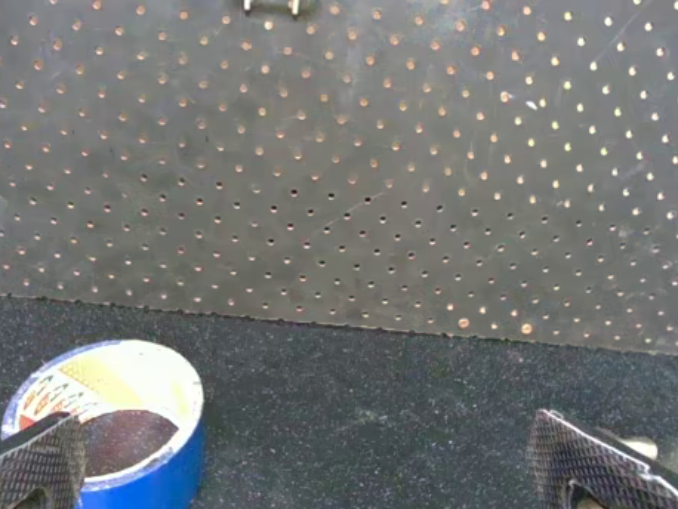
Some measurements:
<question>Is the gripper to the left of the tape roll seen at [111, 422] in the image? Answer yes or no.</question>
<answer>no</answer>
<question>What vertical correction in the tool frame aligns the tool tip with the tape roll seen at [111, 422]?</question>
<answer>13.7 cm down</answer>
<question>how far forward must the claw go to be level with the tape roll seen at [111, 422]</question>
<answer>13.0 cm</answer>
